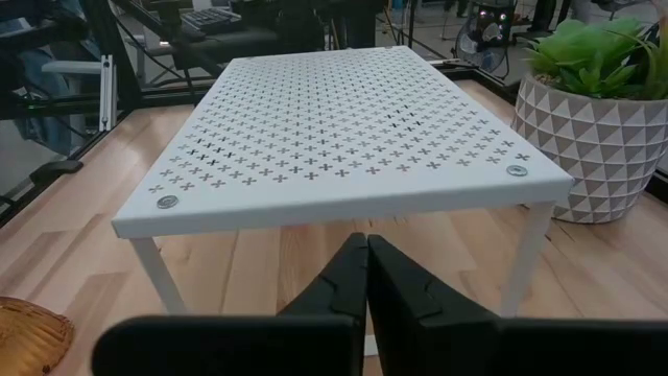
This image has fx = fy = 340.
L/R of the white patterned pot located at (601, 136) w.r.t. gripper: Right
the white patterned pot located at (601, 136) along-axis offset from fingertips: 18.7 cm
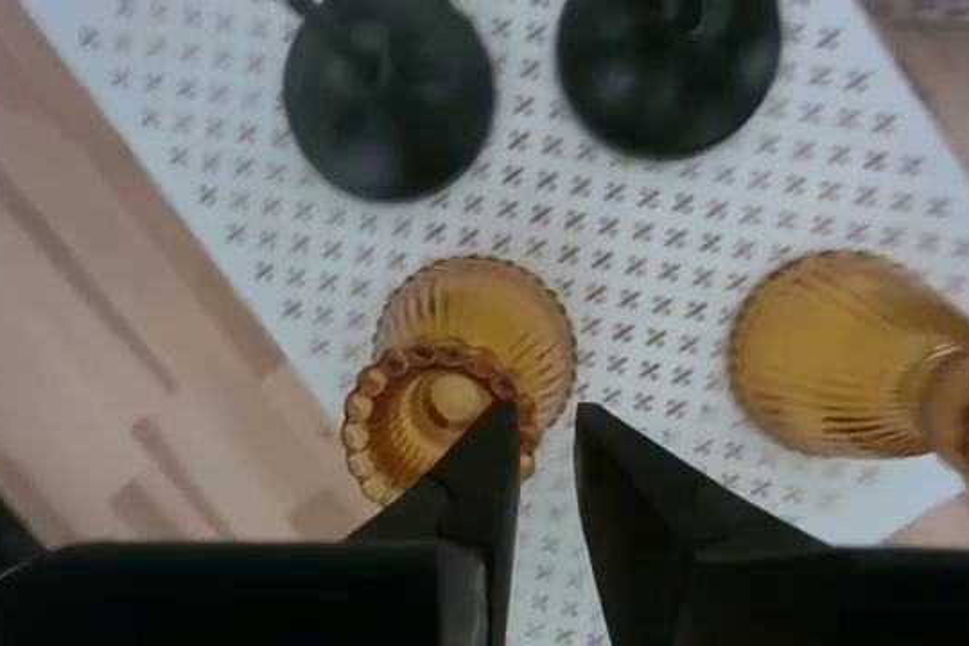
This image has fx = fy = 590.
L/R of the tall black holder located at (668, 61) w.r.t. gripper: Right
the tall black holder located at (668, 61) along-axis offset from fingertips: 6.7 cm
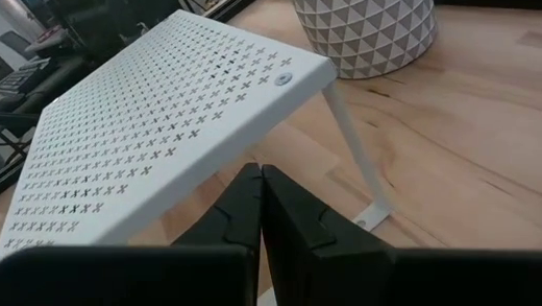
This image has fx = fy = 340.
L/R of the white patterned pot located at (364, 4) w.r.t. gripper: Right
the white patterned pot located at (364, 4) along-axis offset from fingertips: 23.1 cm
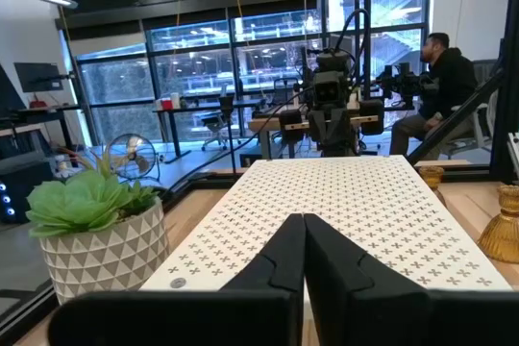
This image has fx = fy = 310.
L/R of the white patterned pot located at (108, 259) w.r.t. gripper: Left
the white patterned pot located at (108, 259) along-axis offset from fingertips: 17.6 cm
